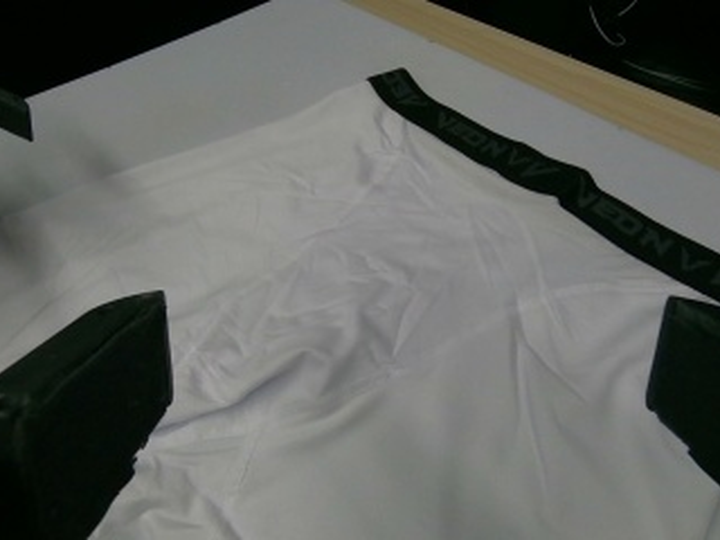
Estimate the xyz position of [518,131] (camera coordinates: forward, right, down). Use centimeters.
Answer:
(37.0, 12.0, -10.5)

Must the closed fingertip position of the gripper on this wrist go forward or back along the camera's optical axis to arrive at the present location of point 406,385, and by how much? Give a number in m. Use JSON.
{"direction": "forward", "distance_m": 0.131}

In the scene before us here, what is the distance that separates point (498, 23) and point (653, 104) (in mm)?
1100

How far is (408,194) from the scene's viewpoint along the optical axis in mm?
330

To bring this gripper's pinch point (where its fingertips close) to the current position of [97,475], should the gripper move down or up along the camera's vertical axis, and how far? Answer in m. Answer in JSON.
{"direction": "down", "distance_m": 0.021}

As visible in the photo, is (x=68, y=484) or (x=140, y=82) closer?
(x=68, y=484)

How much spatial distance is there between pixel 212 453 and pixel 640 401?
0.664 feet

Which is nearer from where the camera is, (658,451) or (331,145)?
(658,451)

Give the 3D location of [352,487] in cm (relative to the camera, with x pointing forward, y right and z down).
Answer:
(21.6, -0.3, 9.6)

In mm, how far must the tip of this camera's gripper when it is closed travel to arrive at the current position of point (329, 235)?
205

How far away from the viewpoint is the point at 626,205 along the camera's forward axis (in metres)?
0.30

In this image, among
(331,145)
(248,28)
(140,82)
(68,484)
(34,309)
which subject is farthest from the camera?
(248,28)

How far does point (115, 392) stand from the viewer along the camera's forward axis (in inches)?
2.72

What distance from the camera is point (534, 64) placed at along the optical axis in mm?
470

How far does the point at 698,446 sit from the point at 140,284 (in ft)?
0.96

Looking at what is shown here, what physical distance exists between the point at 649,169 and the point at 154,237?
0.34 metres

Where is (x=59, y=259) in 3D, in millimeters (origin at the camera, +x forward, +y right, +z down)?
(321, -198, -7)

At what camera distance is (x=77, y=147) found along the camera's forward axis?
1.324 ft

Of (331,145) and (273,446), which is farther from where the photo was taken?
(331,145)

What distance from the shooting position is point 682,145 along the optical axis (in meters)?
0.38

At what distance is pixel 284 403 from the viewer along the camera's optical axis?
239 mm

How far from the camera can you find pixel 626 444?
218 mm

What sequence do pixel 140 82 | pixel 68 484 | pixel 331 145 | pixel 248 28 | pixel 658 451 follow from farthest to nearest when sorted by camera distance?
1. pixel 248 28
2. pixel 140 82
3. pixel 331 145
4. pixel 658 451
5. pixel 68 484

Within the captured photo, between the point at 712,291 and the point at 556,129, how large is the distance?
0.537 ft

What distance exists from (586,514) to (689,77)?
5.780 feet

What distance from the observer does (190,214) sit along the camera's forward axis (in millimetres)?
338

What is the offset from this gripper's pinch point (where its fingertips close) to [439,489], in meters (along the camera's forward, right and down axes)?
(0.100, 0.026, 0.089)
